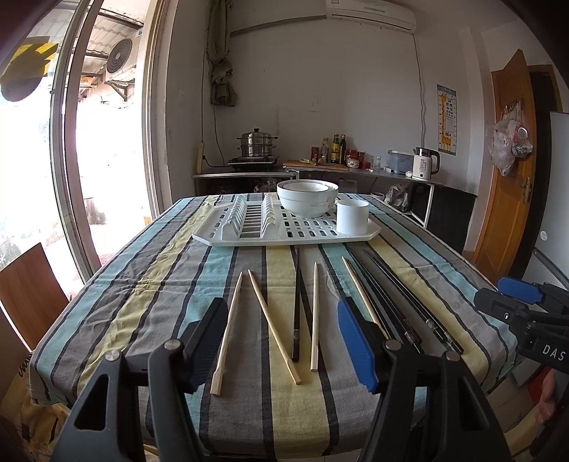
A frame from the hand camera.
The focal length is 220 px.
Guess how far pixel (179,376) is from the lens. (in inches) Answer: approx. 2.3in
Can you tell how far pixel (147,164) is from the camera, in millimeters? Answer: approx. 1098mm
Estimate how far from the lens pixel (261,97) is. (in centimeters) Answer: approx. 155.2cm
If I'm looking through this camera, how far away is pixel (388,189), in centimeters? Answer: approx. 172.9cm
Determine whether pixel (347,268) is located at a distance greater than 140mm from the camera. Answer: yes
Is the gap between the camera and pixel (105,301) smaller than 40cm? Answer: yes
